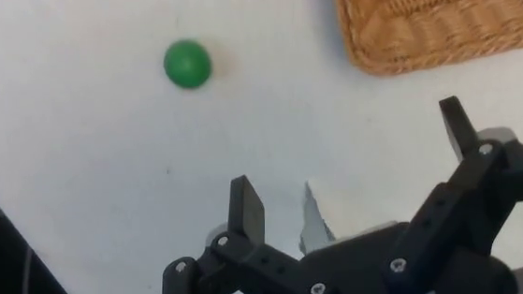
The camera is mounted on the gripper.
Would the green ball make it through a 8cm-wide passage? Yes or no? yes
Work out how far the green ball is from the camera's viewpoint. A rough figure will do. about 51cm
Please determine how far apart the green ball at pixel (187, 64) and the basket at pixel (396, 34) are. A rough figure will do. about 18cm
